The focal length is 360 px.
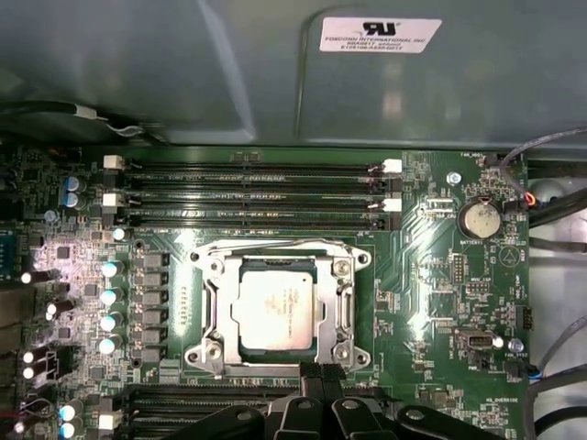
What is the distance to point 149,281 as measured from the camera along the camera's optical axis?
19.6 centimetres

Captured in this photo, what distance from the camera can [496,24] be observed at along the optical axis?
9.2 centimetres

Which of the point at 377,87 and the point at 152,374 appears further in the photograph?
the point at 152,374

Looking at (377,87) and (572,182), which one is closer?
(377,87)

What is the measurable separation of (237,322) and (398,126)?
0.430 ft

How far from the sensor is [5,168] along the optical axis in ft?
0.669

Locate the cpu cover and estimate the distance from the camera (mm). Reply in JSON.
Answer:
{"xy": [341, 306], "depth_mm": 198}

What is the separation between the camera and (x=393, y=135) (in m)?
0.190

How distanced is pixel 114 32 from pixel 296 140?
11.0cm

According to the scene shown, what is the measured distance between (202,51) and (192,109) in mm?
55

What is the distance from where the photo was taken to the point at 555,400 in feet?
0.709

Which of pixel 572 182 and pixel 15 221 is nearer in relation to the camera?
pixel 15 221

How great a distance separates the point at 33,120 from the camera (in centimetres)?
16.5

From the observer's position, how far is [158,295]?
196mm

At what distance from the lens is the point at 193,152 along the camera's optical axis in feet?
0.674

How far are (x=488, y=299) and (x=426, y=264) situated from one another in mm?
41

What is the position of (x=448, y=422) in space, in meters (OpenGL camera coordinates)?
(0.042, -0.053, -0.097)

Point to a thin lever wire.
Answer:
(274,245)

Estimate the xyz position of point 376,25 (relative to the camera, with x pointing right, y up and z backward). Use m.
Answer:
(0.021, 0.052, -0.093)
